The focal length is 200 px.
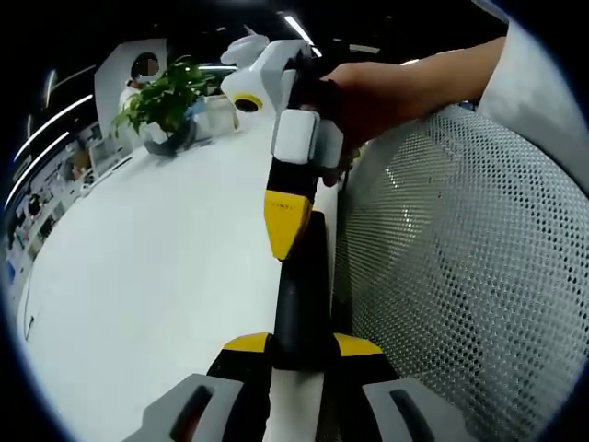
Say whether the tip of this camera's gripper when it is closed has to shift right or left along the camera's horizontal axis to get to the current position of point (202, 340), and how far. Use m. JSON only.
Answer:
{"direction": "left", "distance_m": 0.075}

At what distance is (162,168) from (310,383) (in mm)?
518

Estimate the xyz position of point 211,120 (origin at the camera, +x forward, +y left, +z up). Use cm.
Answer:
(46.3, 28.6, 35.3)

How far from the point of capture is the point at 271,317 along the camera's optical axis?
0.436 feet

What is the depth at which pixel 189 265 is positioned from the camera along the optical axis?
0.166 m

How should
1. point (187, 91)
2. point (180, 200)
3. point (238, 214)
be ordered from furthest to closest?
point (187, 91)
point (180, 200)
point (238, 214)

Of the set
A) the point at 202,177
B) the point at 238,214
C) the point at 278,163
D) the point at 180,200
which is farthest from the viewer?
the point at 202,177

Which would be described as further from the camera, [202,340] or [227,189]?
[227,189]

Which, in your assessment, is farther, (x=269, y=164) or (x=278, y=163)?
(x=269, y=164)

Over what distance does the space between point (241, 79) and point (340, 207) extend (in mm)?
172

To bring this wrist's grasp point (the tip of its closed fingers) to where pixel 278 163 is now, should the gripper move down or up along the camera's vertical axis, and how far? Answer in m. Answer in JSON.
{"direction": "up", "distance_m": 0.091}

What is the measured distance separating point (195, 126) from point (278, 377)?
64.2 centimetres

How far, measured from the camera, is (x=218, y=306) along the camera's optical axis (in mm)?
138

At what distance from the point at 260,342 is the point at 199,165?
1.265 ft

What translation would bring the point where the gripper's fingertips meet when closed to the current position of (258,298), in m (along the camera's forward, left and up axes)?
(0.020, 0.034, 0.002)

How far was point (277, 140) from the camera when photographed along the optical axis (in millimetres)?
96

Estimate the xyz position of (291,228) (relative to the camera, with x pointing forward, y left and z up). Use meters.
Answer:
(0.113, 0.008, 0.005)

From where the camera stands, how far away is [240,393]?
0.164 feet

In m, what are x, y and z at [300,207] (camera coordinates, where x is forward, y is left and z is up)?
(0.107, 0.003, 0.016)

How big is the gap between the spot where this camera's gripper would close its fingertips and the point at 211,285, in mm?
84

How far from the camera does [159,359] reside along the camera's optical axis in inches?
3.85

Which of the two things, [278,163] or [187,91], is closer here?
[278,163]

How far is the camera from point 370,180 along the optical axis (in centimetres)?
19.2

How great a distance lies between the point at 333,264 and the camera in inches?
6.48

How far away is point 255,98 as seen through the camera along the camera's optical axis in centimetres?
12.5

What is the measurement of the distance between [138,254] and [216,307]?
0.145 metres
